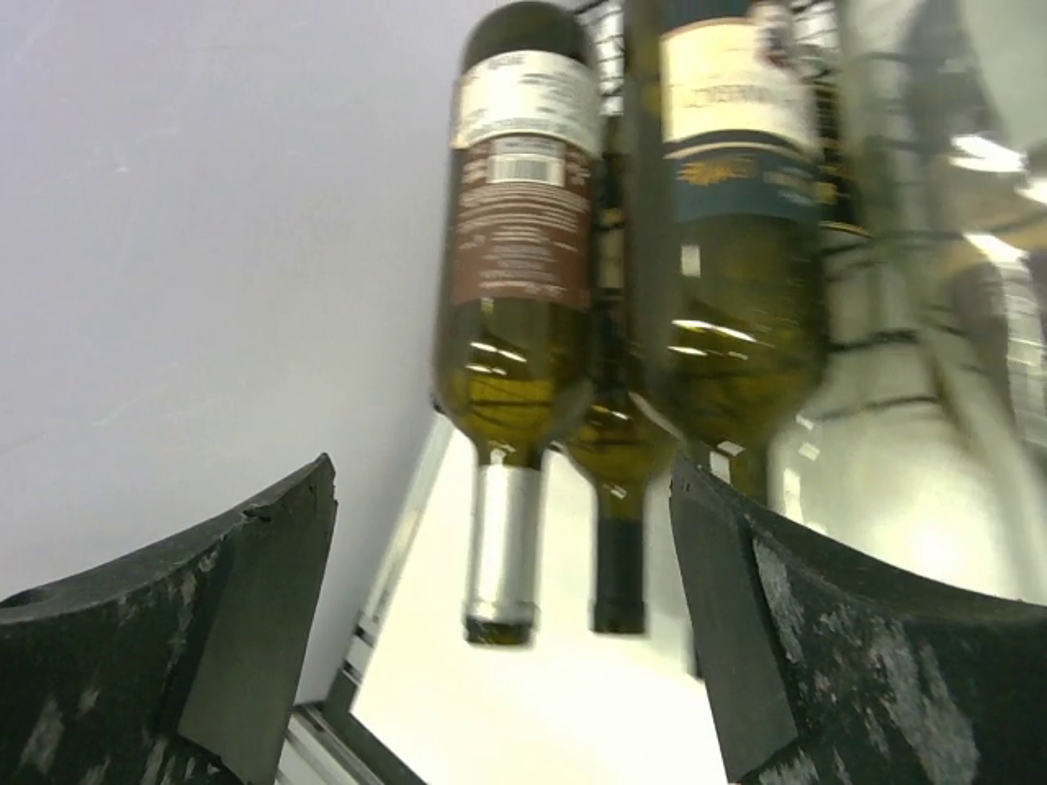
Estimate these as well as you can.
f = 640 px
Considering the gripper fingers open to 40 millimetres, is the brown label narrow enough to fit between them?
No

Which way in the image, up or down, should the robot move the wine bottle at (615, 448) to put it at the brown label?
Up

